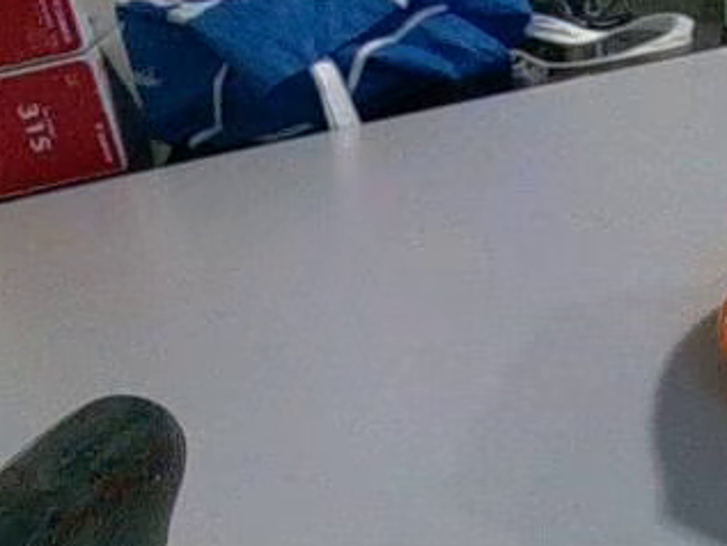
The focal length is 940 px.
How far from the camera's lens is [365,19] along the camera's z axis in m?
0.827

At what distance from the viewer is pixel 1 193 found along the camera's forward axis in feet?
2.784

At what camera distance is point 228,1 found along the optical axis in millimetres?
832

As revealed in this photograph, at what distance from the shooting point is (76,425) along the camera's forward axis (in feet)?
0.303

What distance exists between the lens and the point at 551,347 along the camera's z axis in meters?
0.371

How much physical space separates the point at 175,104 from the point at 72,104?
0.289ft

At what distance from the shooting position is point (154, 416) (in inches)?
3.87

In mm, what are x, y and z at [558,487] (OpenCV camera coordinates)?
(62, 68, 286)

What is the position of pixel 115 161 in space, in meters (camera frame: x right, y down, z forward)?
(-0.220, -0.097, 0.856)

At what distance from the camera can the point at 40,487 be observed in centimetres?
7.6

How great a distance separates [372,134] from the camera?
2.510 ft

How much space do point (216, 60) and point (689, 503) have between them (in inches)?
25.47

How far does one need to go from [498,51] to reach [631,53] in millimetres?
121

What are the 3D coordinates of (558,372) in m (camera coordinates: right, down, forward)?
(0.075, 0.039, 0.351)

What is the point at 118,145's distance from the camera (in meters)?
0.856
